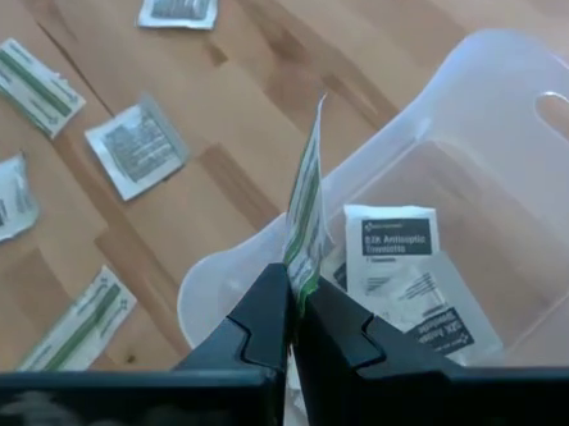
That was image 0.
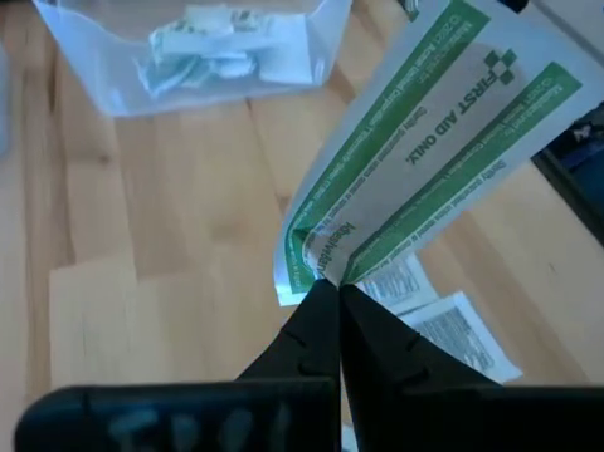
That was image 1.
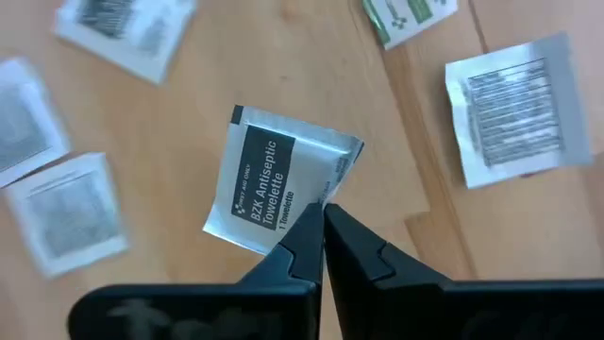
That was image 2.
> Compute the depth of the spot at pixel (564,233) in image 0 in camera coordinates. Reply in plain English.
24.6 cm, roughly.
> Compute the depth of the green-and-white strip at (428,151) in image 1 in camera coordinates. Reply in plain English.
The camera is 9.3 cm from the green-and-white strip at (428,151) in image 1.
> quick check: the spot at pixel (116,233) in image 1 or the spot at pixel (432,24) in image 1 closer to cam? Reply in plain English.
The spot at pixel (432,24) in image 1, it seems.
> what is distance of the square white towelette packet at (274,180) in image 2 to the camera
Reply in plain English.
11.5 cm from the camera.
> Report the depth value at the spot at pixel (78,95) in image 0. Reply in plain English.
About 27.8 cm from the camera.
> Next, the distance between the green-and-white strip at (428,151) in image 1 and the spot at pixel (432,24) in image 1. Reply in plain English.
Approximately 2.6 cm.
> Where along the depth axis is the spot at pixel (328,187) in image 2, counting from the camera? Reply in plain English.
It's about 10.8 cm away.
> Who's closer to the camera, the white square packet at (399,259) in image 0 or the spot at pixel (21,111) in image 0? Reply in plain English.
The white square packet at (399,259) in image 0 is closer.
